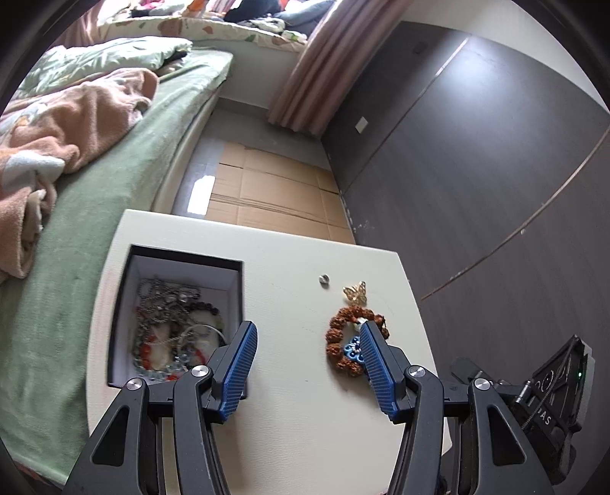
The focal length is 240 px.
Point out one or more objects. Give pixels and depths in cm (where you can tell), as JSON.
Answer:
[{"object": "gold butterfly", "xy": [355, 293], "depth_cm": 31.1}, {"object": "cream table", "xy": [305, 419], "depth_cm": 19.9}, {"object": "brown bead bracelet", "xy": [334, 336]}]

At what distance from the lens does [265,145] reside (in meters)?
1.266

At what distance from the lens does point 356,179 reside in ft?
3.813

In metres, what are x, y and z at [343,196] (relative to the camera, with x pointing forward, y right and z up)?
(1.267, 0.204, 0.384)

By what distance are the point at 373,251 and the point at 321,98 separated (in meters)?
1.394

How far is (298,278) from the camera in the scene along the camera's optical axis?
291mm

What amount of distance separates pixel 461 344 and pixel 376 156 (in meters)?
0.912

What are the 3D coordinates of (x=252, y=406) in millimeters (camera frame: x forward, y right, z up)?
(186, -50, -132)

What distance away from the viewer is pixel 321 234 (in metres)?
1.044

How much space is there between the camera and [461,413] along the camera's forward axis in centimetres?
6.0

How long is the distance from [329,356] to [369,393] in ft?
0.237

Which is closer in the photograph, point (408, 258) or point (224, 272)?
point (224, 272)

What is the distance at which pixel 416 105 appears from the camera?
0.786 metres

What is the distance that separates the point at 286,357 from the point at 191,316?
0.104m

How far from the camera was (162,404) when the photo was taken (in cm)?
6.1

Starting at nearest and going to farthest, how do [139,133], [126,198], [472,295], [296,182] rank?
[126,198] → [139,133] → [472,295] → [296,182]

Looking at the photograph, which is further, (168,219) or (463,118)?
(463,118)

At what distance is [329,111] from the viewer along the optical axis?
1.358 meters
